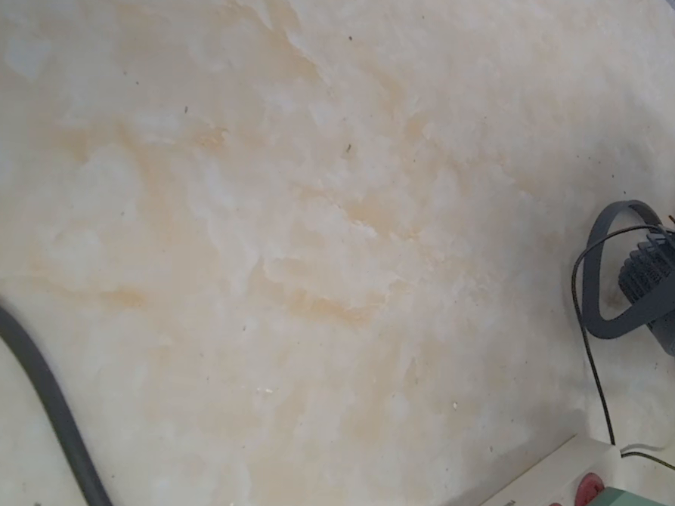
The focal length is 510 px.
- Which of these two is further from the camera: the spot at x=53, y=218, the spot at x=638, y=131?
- The spot at x=638, y=131.
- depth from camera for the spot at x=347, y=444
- 261 millimetres.
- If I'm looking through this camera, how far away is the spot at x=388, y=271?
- 279 millimetres.
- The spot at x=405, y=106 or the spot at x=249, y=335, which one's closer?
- The spot at x=249, y=335.
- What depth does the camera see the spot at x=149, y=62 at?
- 205 millimetres.
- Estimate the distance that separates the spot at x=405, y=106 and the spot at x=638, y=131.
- 289 millimetres.
